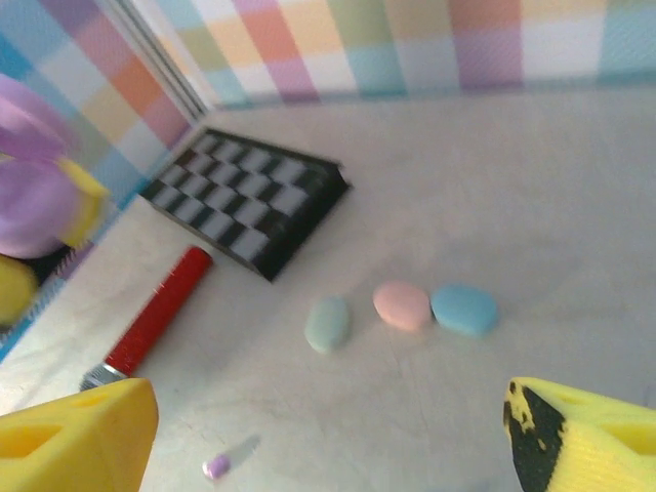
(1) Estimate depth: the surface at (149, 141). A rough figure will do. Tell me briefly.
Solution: The depth of the surface at (149, 141) is 34 inches.
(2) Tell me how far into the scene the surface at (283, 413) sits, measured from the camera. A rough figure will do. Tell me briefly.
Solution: The camera depth at the surface at (283, 413) is 16 inches.
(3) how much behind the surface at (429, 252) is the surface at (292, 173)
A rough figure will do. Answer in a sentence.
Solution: Measured from the camera, the surface at (292, 173) sits behind the surface at (429, 252) by 5 inches.
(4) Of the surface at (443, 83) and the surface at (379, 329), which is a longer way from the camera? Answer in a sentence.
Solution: In terms of distance to the camera, between the surface at (443, 83) and the surface at (379, 329) the larger belongs to the surface at (443, 83).
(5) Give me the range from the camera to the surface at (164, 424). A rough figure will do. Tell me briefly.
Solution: The surface at (164, 424) sits 18 inches from the camera.
